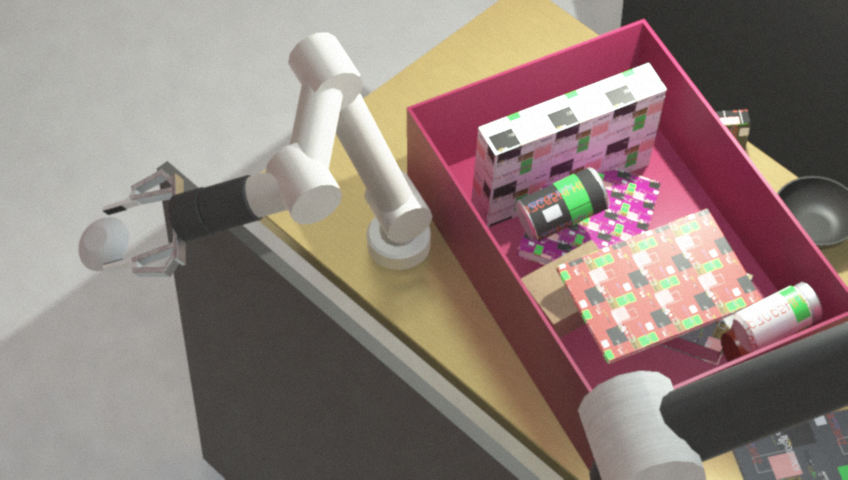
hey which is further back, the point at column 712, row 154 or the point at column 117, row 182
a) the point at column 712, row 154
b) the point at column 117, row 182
b) the point at column 117, row 182
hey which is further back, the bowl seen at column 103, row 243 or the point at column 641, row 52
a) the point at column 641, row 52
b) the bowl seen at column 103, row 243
a) the point at column 641, row 52
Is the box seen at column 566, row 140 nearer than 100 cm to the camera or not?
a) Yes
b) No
b) No
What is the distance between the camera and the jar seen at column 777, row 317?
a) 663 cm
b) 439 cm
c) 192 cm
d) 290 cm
d) 290 cm
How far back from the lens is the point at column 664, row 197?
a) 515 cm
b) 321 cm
b) 321 cm
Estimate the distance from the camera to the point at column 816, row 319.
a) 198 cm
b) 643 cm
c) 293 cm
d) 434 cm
c) 293 cm
